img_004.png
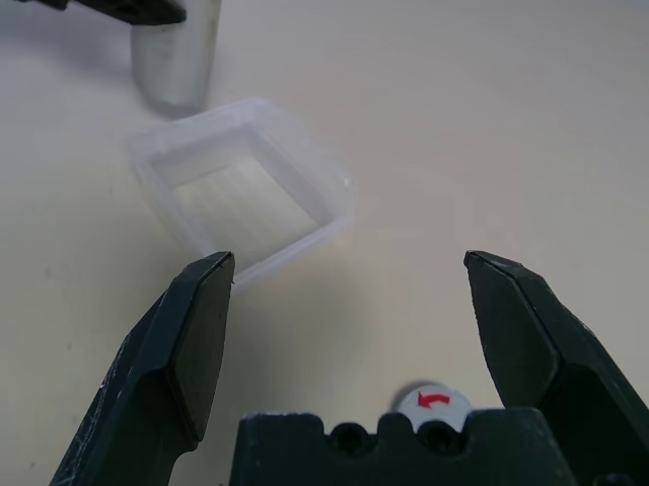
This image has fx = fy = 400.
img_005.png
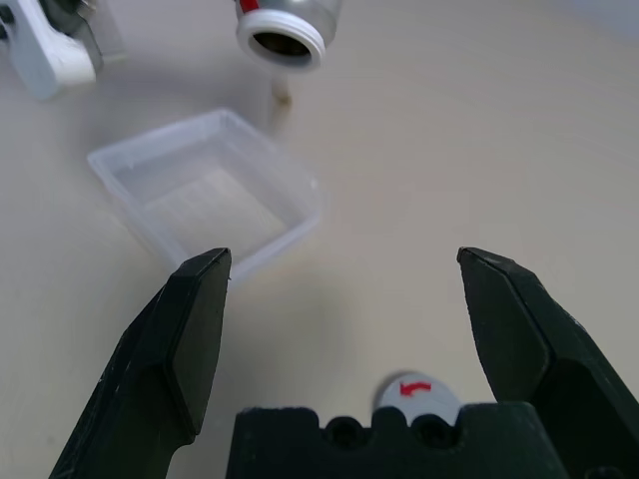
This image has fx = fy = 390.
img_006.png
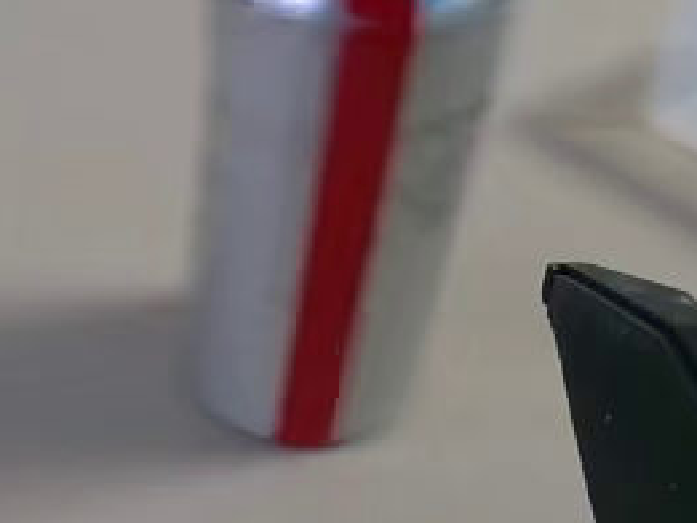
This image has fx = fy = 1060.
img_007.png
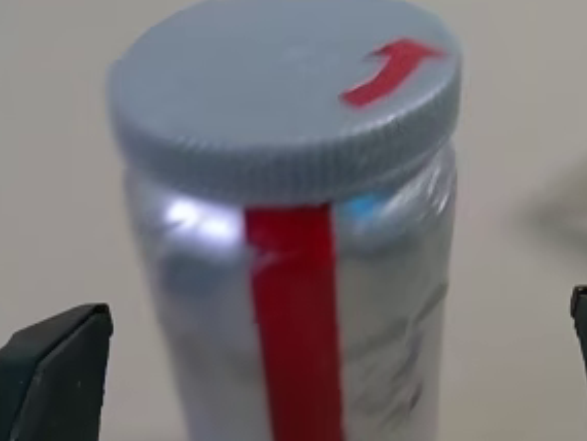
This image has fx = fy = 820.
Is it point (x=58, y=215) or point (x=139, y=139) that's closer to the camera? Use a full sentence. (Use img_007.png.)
Measured from the camera, the closer of point (x=58, y=215) and point (x=139, y=139) is point (x=139, y=139).
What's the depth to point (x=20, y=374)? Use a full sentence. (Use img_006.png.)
Point (x=20, y=374) is at a depth of 21.3 cm.
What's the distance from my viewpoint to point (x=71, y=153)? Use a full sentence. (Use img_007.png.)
The range from the camera to point (x=71, y=153) is 30.5 cm.
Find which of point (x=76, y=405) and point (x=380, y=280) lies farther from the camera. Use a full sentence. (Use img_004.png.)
Of the pair point (x=76, y=405) and point (x=380, y=280), the one farther out is point (x=380, y=280).
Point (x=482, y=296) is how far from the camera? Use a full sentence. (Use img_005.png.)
Looking through the camera, point (x=482, y=296) is about 10.6 cm away.
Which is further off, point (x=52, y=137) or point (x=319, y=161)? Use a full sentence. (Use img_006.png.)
Checking point (x=52, y=137) against point (x=319, y=161), the farther from the camera turns out to be point (x=52, y=137).
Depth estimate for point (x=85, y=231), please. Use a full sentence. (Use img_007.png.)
From the lens, point (x=85, y=231) is about 26.6 cm away.
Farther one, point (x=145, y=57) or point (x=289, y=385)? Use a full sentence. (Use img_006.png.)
Seen from the camera, of point (x=145, y=57) and point (x=289, y=385) the further one is point (x=145, y=57).
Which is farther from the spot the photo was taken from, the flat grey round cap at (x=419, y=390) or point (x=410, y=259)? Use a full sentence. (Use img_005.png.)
When the flat grey round cap at (x=419, y=390) and point (x=410, y=259) are compared by camera distance, the farther is point (x=410, y=259).
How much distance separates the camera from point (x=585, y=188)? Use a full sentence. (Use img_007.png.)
Point (x=585, y=188) sits 26.6 cm from the camera.
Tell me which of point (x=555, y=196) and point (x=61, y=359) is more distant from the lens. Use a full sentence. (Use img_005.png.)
Between point (x=555, y=196) and point (x=61, y=359), the greater distance from the camera belongs to point (x=555, y=196).
